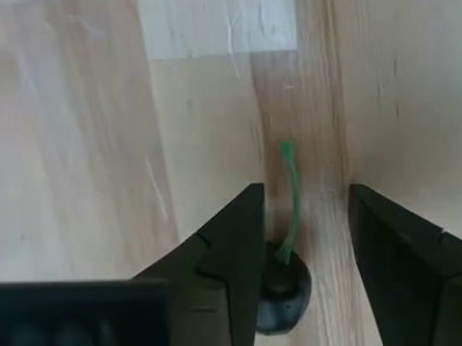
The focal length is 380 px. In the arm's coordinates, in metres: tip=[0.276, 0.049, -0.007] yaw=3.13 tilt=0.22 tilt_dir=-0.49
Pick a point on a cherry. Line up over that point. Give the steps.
Cherry: pixel (280, 290)
Going straight down, the gripper lands at: (318, 194)
Error right in the image ≈ -0.010 m
Error up in the image ≈ -0.027 m
Image right, in the arm's axes = (cos(yaw), sin(yaw)) = (cos(3.13), sin(3.13)) = (-1.000, 0.012)
Image up, in the arm's axes = (-sin(yaw), cos(yaw)) = (-0.012, -1.000)
Move = error right × image right + error up × image up = -0.010 × (-1.000, 0.012) + (-0.027) × (-0.012, -1.000) = (0.010, 0.027) m
Goal = tip + move = (0.276, 0.049) + (0.010, 0.027) = (0.286, 0.076) m
Distance to move = √(0.010² + 0.027²) = 0.029 m
Lined up before the move (within 0.02 m)? 0.029 ≥ 0.02, so no
